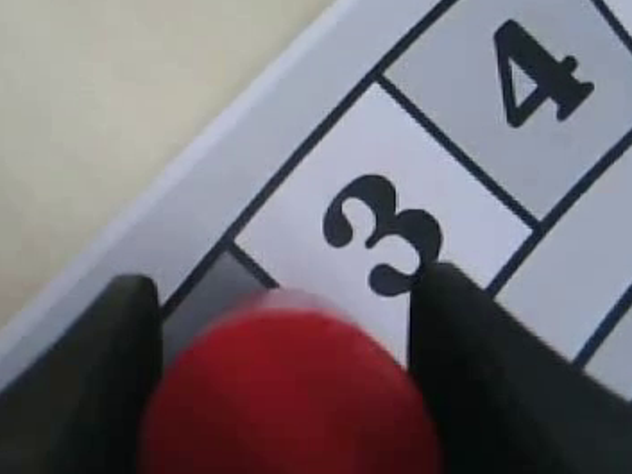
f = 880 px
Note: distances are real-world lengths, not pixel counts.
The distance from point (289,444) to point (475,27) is 117 millimetres.
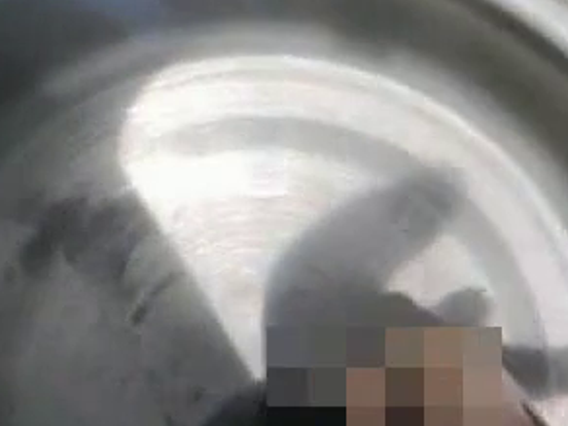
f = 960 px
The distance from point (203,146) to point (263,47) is 24 millimetres.
